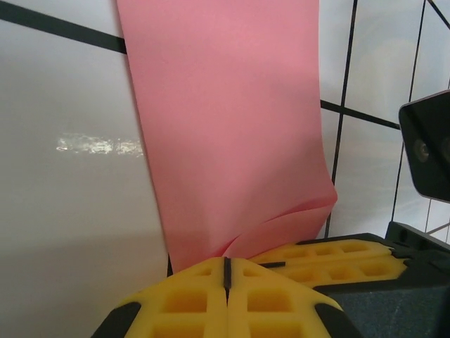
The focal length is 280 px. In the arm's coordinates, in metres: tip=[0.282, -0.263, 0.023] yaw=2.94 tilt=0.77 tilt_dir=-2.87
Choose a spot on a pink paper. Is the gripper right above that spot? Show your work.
Pink paper: at (226, 70)
Where the gripper would land: (204, 258)
Gap right in the picture ≈ 0.009 m
Gap up in the picture ≈ 0.069 m
Picture right, in the arm's axes = (cos(yaw), sin(yaw)) = (cos(2.94), sin(2.94)) = (-0.980, 0.200)
Picture up, in the arm's axes = (-sin(yaw), cos(yaw)) = (-0.200, -0.980)
Move = gap right × picture right + gap up × picture up = 0.009 × (-0.980, 0.200) + 0.069 × (-0.200, -0.980) = (-0.023, -0.066) m
Target = tip + move = (0.282, -0.263) + (-0.023, -0.066) = (0.259, -0.329) m
Length of the move = √((-0.023)² + (-0.066)²) = 0.070 m
Lined up (within 0.02 m)? 0.070 ≥ 0.02, so no
